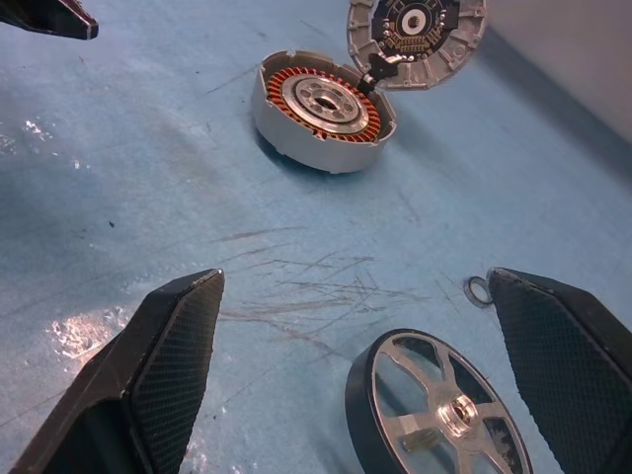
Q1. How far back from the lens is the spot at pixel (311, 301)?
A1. It's about 0.198 m away.

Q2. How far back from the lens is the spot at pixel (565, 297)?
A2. It's about 0.075 m away.

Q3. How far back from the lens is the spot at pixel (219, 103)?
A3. It's about 0.251 m away.

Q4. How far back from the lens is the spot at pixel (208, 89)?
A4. It's about 0.254 m away.

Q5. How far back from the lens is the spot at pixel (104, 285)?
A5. It's about 0.163 m away.

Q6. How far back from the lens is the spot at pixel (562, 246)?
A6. It's about 0.306 m away.

